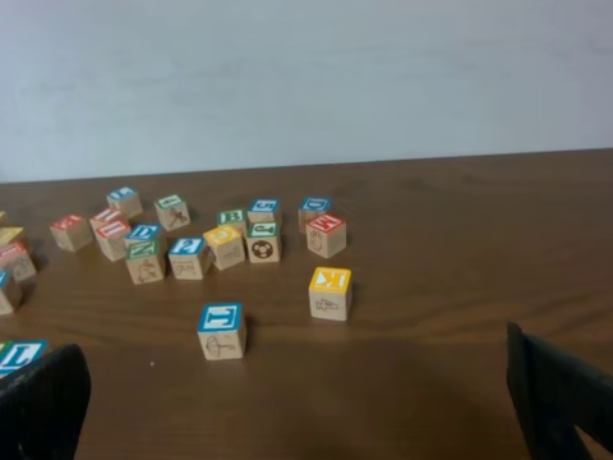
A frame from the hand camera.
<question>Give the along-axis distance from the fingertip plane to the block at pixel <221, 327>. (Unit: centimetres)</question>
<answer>Roughly 17.3 cm.</answer>
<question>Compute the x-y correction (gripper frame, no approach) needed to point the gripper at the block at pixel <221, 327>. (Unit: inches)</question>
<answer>Aligning the claw with the block at pixel <221, 327> in the tool frame takes 2.0 in left and 4.7 in down.</answer>
